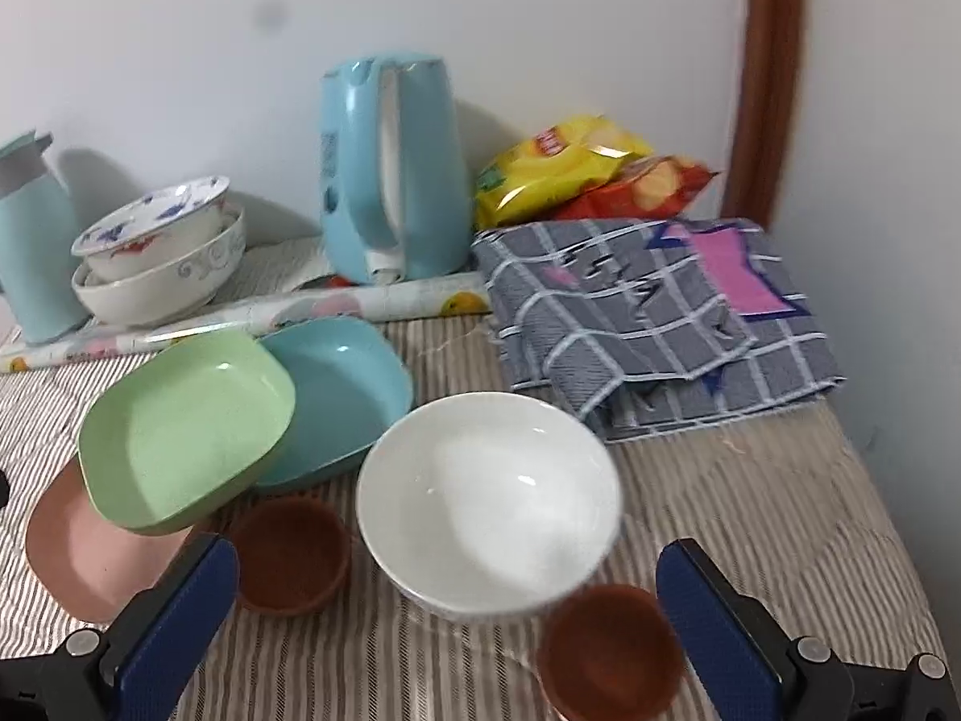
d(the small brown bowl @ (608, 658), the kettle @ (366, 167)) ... 33 cm
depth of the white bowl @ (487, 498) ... 26 cm
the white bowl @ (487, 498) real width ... 12 cm
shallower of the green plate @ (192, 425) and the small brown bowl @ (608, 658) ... the small brown bowl
